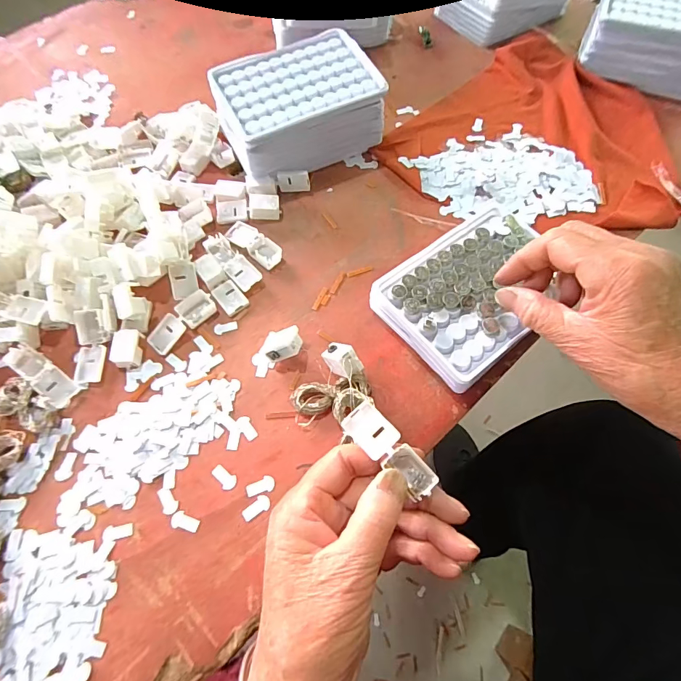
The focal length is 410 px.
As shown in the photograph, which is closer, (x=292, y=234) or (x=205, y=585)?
(x=205, y=585)

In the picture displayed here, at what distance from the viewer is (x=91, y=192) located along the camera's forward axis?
1.084ft

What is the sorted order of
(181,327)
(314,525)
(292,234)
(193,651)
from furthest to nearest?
(292,234), (181,327), (193,651), (314,525)

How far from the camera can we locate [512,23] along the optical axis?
0.47 meters

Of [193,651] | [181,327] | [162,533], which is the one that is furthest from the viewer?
[181,327]

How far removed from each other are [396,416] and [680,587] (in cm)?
25.7

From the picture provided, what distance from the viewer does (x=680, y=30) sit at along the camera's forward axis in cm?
38.5

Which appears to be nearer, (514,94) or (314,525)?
(314,525)

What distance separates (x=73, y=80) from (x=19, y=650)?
1.770ft

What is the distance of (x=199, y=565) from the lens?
24.2cm

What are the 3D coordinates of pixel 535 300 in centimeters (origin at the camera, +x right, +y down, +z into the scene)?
(11.7, -2.4, 24.7)

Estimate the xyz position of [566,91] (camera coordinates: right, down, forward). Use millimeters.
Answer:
(230, -253, 418)

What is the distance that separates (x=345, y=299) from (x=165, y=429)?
0.16 metres

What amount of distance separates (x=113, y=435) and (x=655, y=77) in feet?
1.92

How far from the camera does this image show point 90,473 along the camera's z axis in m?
0.27

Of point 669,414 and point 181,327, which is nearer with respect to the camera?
point 669,414

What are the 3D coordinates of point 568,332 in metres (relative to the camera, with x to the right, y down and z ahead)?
(0.130, -0.005, 0.234)

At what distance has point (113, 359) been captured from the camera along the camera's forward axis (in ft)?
0.97

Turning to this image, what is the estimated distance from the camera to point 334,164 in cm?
39.1

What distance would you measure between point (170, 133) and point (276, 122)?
12.7 cm

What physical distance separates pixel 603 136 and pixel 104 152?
47.6 centimetres

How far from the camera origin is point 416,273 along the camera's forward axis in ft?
0.97

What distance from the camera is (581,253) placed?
0.22 meters
